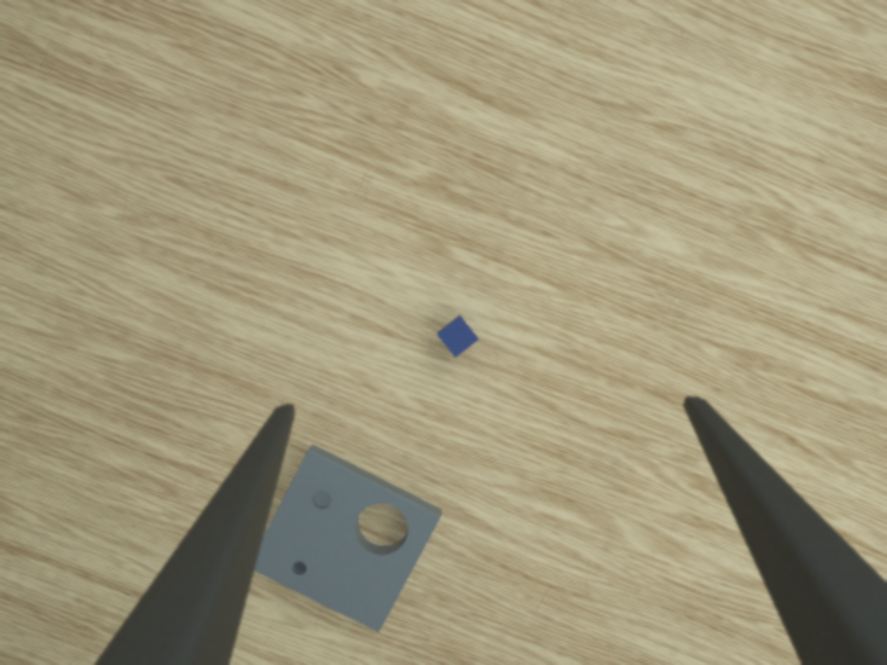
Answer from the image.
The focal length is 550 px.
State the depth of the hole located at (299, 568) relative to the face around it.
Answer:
6 millimetres
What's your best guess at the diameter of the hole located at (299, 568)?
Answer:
10 millimetres
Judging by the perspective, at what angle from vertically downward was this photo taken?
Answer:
5°
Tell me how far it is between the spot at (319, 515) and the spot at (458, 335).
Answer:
164 millimetres
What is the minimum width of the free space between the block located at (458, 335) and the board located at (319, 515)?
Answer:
107 millimetres
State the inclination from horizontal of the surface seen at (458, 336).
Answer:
0°
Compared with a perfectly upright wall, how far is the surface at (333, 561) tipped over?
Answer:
90°
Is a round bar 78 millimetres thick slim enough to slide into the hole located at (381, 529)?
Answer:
no
